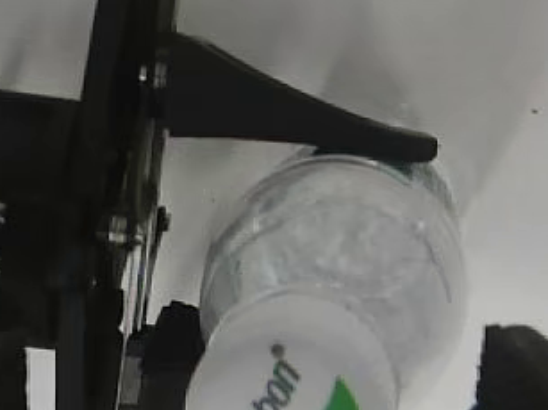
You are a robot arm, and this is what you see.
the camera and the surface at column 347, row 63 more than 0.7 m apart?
No.
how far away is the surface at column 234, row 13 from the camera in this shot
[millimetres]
296 mm or so.
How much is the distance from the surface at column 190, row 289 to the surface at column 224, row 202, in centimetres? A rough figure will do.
Best guess: 3 cm.
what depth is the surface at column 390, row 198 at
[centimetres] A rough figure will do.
The surface at column 390, row 198 sits about 18 cm away.
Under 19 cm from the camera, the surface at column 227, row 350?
Yes.
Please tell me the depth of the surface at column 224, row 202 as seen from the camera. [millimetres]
Approximately 305 mm.
